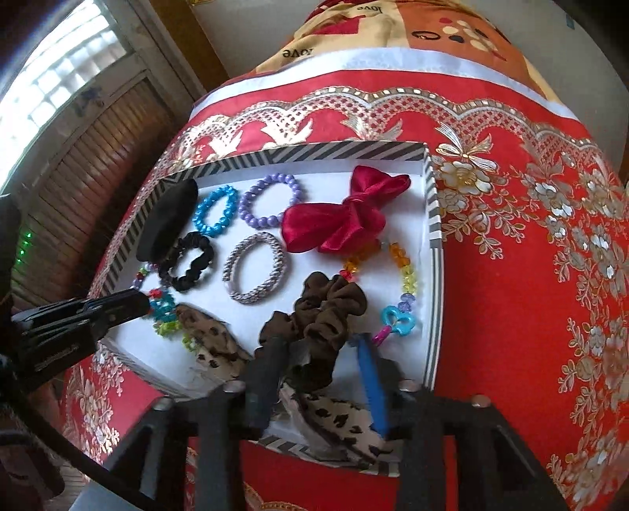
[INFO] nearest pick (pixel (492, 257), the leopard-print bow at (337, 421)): leopard-print bow at (337, 421)
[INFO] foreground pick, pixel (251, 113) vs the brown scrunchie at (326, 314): brown scrunchie at (326, 314)
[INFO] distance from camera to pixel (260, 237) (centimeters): 19.8
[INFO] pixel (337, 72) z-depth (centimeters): 23.7
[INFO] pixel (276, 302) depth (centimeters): 17.3
